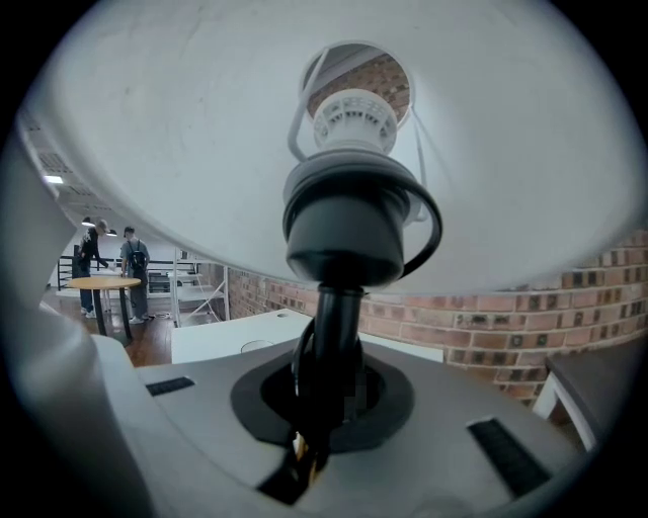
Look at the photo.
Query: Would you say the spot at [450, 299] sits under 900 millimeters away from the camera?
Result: yes
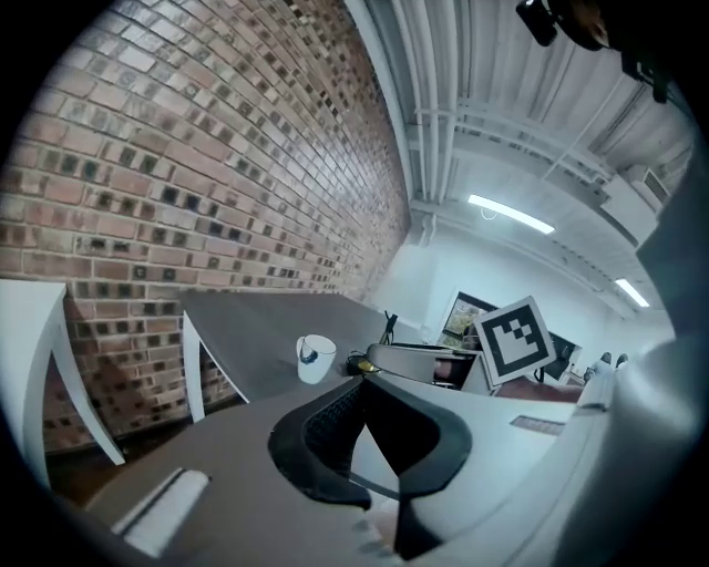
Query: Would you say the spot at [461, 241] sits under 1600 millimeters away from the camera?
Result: no
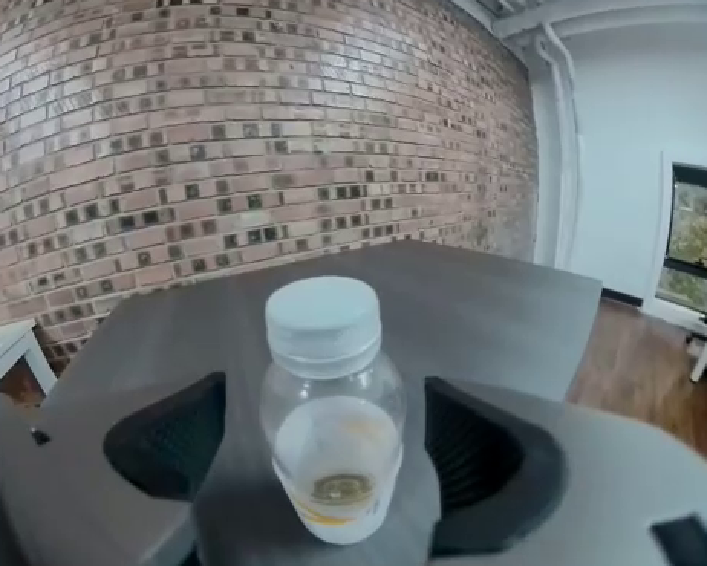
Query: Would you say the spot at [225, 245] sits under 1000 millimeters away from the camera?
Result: yes
